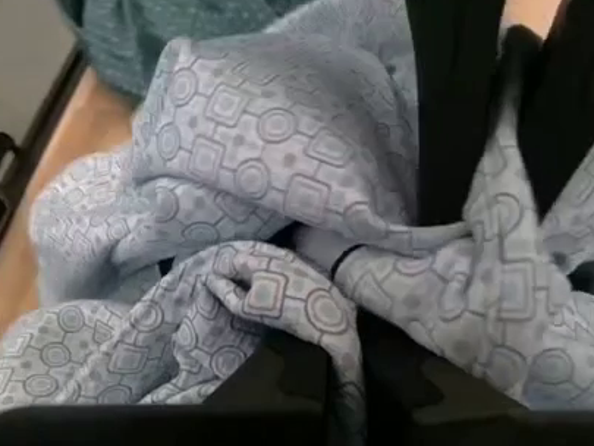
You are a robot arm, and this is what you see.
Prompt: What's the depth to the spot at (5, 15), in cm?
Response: Estimated at 150.8 centimetres.

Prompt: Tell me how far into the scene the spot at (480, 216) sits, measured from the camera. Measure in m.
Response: Its depth is about 0.084 metres.

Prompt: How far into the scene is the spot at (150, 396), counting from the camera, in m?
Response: It's 0.100 metres away.

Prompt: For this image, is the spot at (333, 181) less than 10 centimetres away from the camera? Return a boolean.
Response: true

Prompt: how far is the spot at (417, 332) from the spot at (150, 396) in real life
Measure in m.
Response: My estimate is 0.058 metres.

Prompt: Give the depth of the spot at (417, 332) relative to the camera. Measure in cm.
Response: It's about 8.2 centimetres away.

